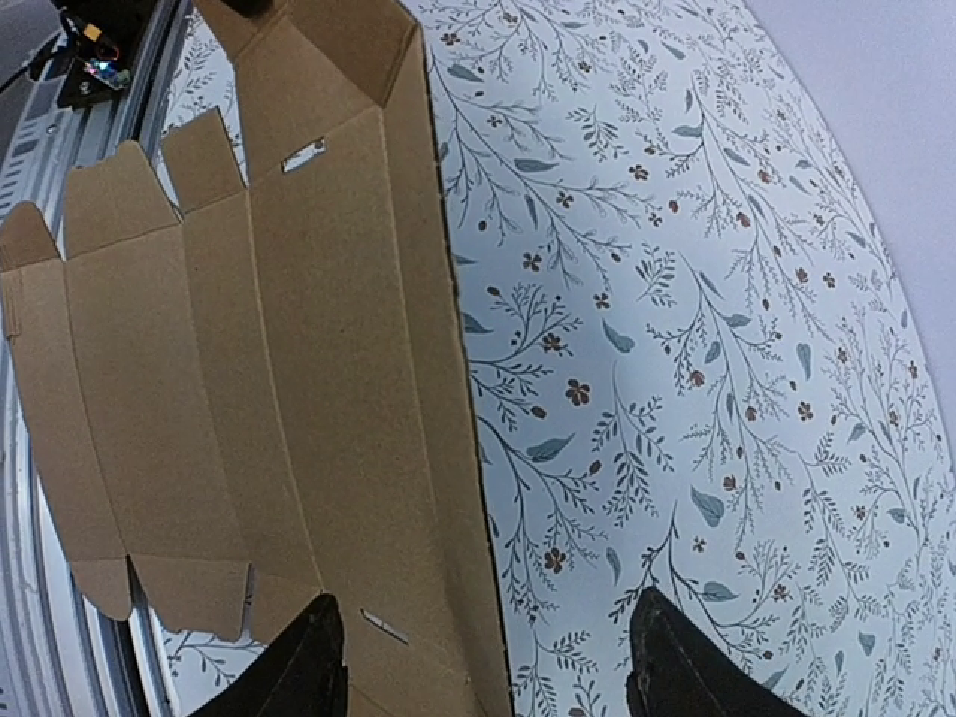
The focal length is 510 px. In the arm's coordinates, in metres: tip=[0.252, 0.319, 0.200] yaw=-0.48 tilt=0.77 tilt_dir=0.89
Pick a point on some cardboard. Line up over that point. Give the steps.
Cardboard: pixel (241, 366)
Going straight down, the gripper lands at: (460, 592)
Offset right in the image: about -0.085 m
Offset up in the image: about 0.083 m
Image right, in the arm's axes = (cos(yaw), sin(yaw)) = (cos(-0.48), sin(-0.48)) = (0.887, -0.462)
Image up, in the arm's axes = (-sin(yaw), cos(yaw)) = (0.462, 0.887)
Move = offset right * image right + offset up * image up = -0.085 * (0.887, -0.462) + 0.083 * (0.462, 0.887) = (-0.037, 0.113) m
Goal = tip + move = (0.252, 0.319) + (-0.037, 0.113) = (0.215, 0.432) m
Distance to move = sqrt((-0.037)^2 + 0.113^2) = 0.119 m
Lined up already (within 0.02 m)? 0.119 >= 0.02, so no
